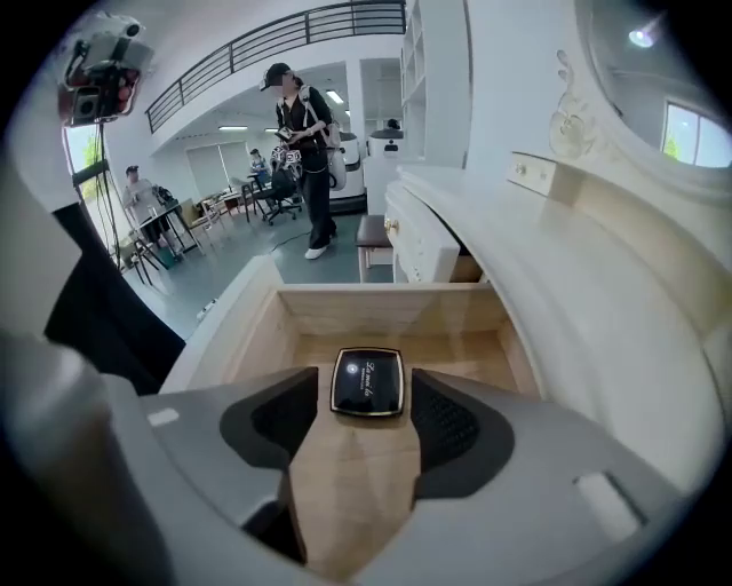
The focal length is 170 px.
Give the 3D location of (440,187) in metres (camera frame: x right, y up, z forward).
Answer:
(0.110, 0.149, 0.218)

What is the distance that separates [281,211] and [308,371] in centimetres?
296.1

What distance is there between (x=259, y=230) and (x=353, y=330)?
268.3cm

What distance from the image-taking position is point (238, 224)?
8.284 feet

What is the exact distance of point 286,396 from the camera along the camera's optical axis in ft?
0.209

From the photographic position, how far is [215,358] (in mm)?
91

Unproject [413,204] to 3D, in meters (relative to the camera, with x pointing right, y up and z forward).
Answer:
(0.078, 0.139, 0.259)

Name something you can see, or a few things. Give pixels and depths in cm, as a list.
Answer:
- black square compact (368,380): 14.3 cm
- open drawer (246,326): 12.3 cm

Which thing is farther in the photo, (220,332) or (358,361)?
(358,361)

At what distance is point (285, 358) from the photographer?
16.4 centimetres

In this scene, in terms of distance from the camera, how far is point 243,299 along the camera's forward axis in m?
0.125

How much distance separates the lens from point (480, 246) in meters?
0.112

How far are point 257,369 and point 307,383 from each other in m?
0.079

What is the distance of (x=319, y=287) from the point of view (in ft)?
0.495

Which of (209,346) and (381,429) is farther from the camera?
(381,429)

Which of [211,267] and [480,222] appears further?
[211,267]

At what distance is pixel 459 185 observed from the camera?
0.231 metres

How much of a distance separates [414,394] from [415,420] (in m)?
0.018
